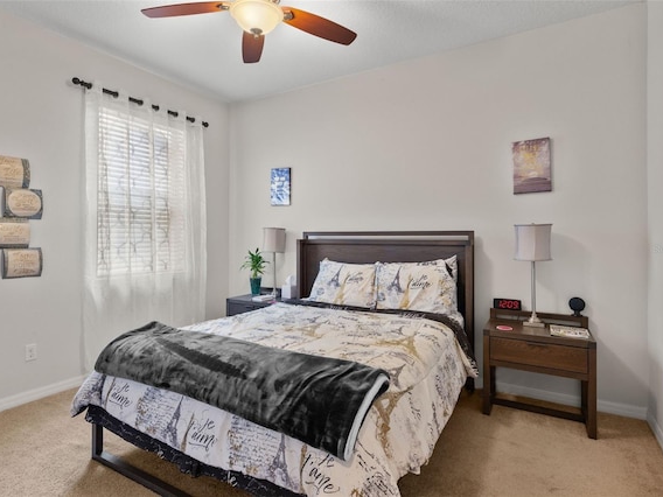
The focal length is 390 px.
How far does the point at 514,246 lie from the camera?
296 centimetres

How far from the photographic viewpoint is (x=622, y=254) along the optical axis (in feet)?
8.72

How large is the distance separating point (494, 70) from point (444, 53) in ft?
1.46

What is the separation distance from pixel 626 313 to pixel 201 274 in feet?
11.8

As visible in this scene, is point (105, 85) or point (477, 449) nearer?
point (477, 449)

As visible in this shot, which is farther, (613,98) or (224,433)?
(613,98)

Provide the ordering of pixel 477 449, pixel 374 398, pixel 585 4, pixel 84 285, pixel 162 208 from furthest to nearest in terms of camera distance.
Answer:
pixel 162 208, pixel 84 285, pixel 585 4, pixel 477 449, pixel 374 398

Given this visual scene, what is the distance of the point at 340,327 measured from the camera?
244cm

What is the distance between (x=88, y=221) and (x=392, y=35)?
2.79 metres

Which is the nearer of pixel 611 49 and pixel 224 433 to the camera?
pixel 224 433

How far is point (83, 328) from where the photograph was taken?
10.2ft

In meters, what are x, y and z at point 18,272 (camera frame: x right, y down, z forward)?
(-2.22, 0.17, 2.68)

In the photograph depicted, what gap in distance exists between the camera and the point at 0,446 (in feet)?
7.12

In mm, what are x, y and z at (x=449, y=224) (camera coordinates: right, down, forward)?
(969, -197, 3212)

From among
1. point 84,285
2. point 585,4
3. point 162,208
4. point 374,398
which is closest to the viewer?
point 374,398

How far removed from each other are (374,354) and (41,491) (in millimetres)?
1693

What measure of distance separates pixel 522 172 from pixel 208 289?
3.21m

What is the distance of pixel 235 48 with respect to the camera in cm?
310

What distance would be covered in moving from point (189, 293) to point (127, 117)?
1.73 m

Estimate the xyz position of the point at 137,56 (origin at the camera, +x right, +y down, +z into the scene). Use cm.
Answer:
(-165, -163, 324)

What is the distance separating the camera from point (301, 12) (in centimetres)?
206

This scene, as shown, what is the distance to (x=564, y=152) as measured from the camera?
2810 millimetres

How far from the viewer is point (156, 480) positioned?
183 centimetres
